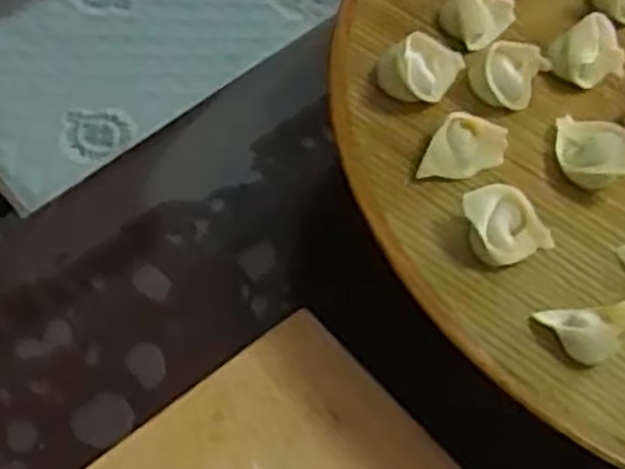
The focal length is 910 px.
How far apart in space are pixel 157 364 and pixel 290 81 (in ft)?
0.791

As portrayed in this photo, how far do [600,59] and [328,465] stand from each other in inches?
10.46

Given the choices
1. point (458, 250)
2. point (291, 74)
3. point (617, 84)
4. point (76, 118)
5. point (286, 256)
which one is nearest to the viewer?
point (458, 250)

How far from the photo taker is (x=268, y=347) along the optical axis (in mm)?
518

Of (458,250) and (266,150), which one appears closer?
(458,250)

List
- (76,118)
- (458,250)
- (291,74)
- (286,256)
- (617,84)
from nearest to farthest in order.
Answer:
(458,250), (617,84), (286,256), (291,74), (76,118)

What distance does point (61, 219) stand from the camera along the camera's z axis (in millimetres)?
574

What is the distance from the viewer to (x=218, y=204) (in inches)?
23.42

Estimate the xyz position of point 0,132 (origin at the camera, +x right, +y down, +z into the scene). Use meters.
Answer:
(-0.346, -0.114, 0.984)

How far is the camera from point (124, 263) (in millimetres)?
562

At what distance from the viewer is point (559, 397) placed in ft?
1.343

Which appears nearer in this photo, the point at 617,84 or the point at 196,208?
the point at 617,84

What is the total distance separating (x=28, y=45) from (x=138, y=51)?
13.5 cm

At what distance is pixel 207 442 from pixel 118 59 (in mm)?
699

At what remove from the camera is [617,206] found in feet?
1.531

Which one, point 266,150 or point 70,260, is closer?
point 70,260

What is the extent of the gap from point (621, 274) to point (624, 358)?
0.046 metres

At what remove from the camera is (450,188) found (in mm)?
460

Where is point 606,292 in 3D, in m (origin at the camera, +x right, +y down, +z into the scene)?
(0.138, 0.028, 0.441)

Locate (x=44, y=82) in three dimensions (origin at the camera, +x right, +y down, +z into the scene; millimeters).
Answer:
(-315, -179, 1049)

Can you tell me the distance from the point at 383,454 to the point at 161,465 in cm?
11.9

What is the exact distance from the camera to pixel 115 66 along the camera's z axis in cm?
106.8

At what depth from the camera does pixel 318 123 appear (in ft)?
2.093
